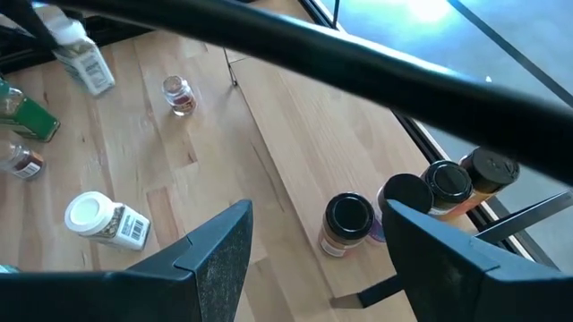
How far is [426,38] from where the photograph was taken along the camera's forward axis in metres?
1.752

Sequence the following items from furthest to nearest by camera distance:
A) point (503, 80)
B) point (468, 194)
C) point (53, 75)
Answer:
point (503, 80) > point (53, 75) > point (468, 194)

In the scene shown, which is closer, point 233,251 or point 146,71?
point 233,251

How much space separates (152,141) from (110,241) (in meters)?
0.189

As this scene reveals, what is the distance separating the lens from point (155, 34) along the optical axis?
0.602m

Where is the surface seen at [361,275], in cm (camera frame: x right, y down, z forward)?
(8.0, 13.1, 33.6)

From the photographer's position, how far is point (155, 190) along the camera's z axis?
1.428 feet

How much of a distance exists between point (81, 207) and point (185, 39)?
412 mm

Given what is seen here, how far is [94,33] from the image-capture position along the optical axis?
571 mm

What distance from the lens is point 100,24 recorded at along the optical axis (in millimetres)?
580

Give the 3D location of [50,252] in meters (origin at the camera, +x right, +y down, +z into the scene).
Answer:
(-0.330, 0.123, 0.392)

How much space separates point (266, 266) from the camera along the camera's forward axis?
382 mm

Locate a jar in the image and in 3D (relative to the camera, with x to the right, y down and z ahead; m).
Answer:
(106, 219), at (-0.203, 0.062, 0.313)

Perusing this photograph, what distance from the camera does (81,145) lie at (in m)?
0.474

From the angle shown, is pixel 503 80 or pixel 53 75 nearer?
pixel 53 75

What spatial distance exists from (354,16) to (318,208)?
1.833m

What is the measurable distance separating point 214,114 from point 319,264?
0.299 m

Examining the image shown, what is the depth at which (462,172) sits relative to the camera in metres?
0.277
